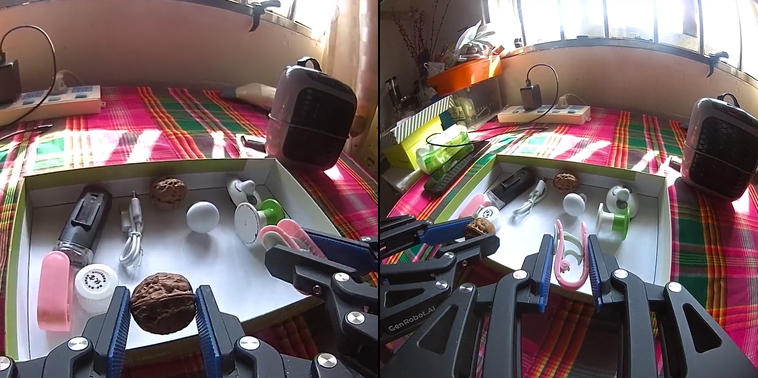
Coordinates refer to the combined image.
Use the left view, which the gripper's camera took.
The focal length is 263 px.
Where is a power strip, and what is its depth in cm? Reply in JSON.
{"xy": [27, 111], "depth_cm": 31.9}
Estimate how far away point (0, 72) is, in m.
0.281
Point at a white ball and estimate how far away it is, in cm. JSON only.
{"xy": [202, 216], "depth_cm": 19.8}
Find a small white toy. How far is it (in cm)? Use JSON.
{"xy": [241, 189], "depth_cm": 22.0}
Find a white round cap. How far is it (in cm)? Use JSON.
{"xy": [95, 281], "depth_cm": 14.9}
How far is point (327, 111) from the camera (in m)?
0.244
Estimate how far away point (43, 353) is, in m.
0.130
